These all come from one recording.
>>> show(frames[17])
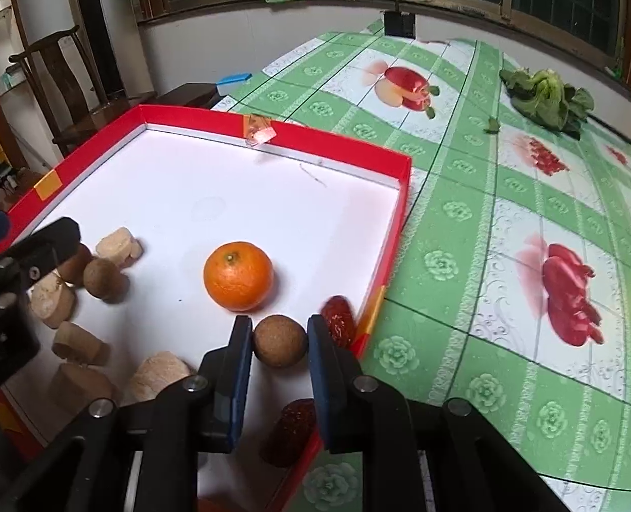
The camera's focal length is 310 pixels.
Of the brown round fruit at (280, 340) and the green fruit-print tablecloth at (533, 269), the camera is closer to the brown round fruit.
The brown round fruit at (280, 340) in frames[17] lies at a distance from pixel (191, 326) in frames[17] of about 2.3 inches.
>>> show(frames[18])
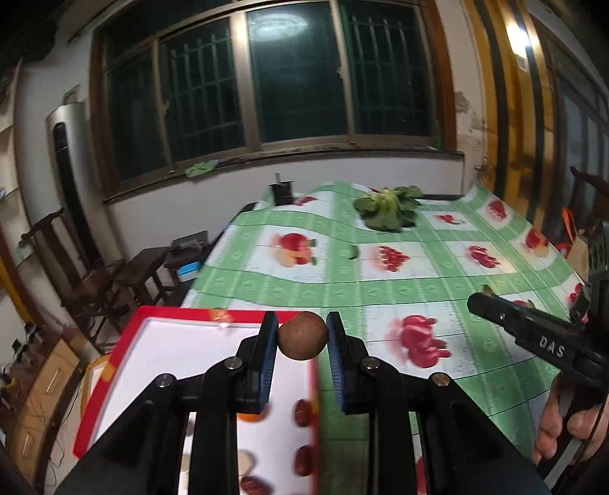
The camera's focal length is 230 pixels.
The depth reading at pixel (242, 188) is 54.5 inches.
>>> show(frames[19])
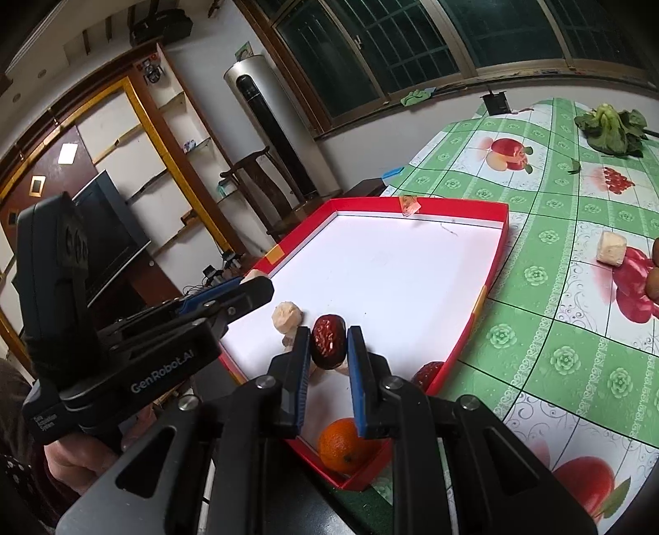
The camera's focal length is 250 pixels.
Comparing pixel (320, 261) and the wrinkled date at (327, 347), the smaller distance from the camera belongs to the wrinkled date at (327, 347).
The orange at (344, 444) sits 4.1 inches from the camera.
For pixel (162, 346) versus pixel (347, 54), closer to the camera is pixel (162, 346).
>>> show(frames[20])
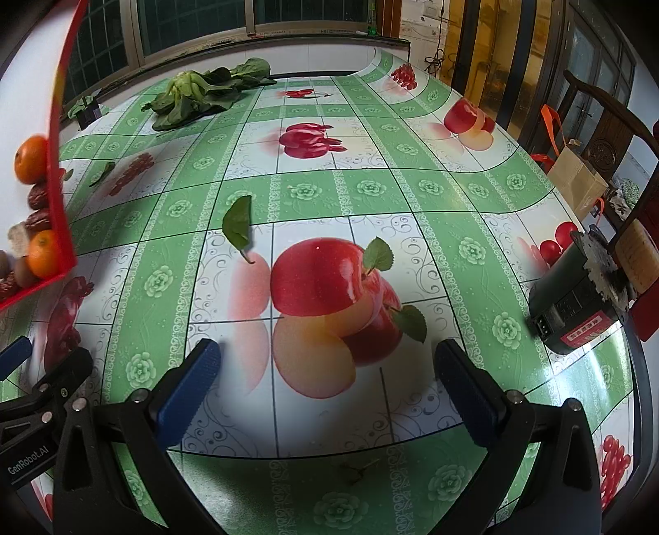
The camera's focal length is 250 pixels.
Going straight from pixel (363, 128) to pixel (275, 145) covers 4.1 inches.
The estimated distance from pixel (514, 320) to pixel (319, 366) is 4.5 inches.
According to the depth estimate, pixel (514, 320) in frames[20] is 4.6 inches from the camera.
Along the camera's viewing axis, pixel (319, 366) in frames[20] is 4.3 inches out.
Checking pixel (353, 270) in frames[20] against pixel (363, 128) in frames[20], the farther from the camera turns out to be pixel (363, 128) in frames[20].
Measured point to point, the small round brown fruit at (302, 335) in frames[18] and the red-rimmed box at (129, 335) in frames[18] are 11.7 inches apart.
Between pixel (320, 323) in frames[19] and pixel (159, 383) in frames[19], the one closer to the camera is pixel (159, 383) in frames[19].
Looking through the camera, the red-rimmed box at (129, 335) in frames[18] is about 10.0 inches away.
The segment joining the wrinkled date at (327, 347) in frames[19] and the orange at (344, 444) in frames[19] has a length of 2.1 inches.
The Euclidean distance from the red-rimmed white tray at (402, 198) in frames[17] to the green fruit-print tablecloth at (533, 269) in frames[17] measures 4.2 inches.
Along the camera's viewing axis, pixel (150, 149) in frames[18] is 53.4 inches out.
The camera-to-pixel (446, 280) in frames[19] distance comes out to 7.7 inches.
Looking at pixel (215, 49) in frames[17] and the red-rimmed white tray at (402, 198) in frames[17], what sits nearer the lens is the red-rimmed white tray at (402, 198) in frames[17].
